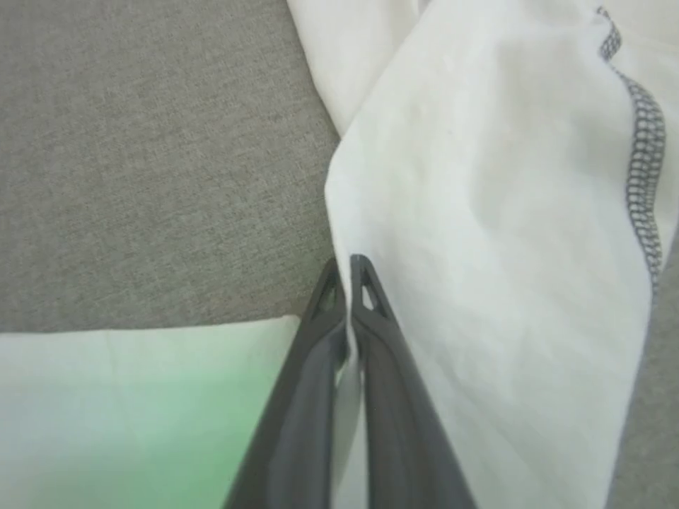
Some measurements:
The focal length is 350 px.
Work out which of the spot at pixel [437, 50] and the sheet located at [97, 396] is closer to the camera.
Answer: The sheet located at [97, 396], by the look of it.
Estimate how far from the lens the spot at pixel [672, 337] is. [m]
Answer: It's roughly 0.106 m from the lens.
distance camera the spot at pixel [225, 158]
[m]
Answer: The depth is 0.117 m.
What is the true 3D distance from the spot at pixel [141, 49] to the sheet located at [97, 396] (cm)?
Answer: Around 12.8 cm.
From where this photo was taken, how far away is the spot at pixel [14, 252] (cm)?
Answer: Roughly 10.8 cm.
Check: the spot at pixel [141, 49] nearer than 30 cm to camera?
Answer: Yes
